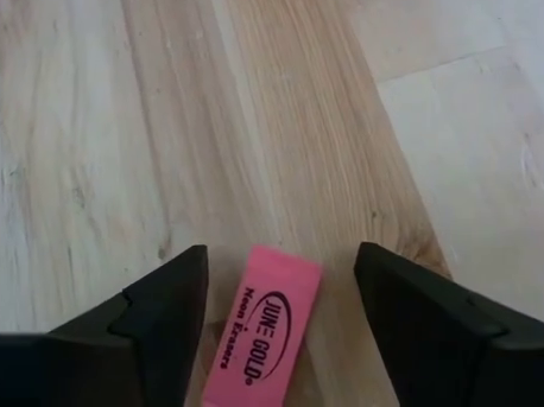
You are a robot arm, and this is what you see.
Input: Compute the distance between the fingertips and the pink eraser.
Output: Approximately 2.0 cm.
